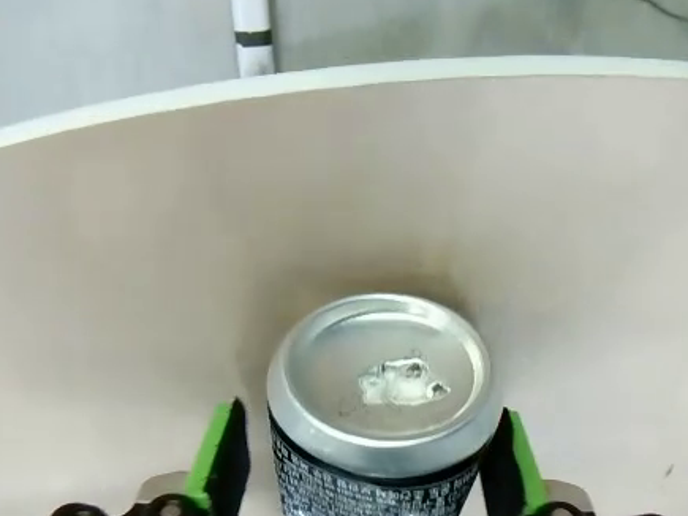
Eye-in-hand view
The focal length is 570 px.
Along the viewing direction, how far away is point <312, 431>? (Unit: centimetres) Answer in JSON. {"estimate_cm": 10.2}
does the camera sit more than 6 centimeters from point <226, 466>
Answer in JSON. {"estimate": true}
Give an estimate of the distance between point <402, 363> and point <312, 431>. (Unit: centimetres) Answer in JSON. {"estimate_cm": 2.3}
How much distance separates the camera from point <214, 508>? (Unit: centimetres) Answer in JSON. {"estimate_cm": 10.7}
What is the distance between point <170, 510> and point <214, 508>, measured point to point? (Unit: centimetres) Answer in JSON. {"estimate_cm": 1.2}
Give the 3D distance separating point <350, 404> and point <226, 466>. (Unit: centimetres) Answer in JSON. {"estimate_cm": 3.5}
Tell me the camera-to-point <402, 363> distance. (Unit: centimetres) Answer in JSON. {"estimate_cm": 11.3}
